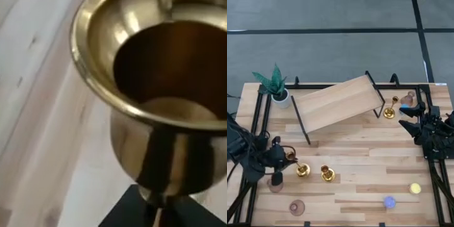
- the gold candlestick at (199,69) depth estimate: 90 mm
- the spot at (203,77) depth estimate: 91 mm
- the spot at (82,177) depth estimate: 355 mm
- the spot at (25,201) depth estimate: 331 mm
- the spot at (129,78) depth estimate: 88 mm
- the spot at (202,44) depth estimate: 87 mm
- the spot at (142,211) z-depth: 82 mm
